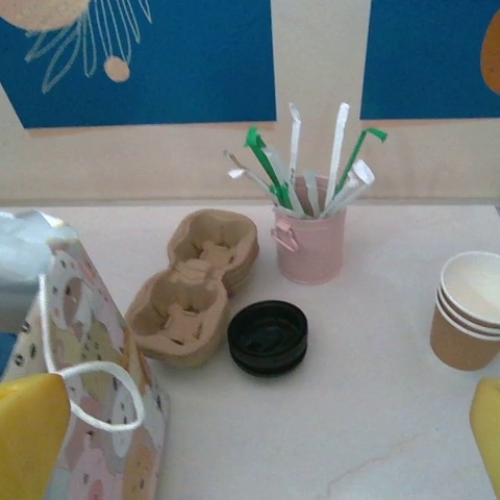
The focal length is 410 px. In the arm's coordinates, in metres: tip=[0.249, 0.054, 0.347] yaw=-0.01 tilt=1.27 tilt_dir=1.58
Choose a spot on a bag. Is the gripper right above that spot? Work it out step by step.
Bag: pixel (80, 333)
Going straight down, the gripper lands: below the image
Gap right in the image ≈ -0.126 m
Gap up in the image ≈ 0.103 m
Image right, in the arm's axes = (cos(yaw), sin(yaw)) = (cos(-0.01), sin(-0.01)) = (1.000, -0.010)
Image up, in the arm's axes = (-sin(yaw), cos(yaw)) = (0.010, 1.000)
Move = gap right × image right + gap up × image up = -0.126 × (1.000, -0.010) + 0.103 × (0.010, 1.000) = (-0.125, 0.104) m
Target = tip + move = (0.249, 0.054) + (-0.125, 0.104) = (0.124, 0.158) m
Length of the move = √((-0.125)² + 0.104²) = 0.163 m
Lined up (within 0.02 m)? 0.163 ≥ 0.02, so no
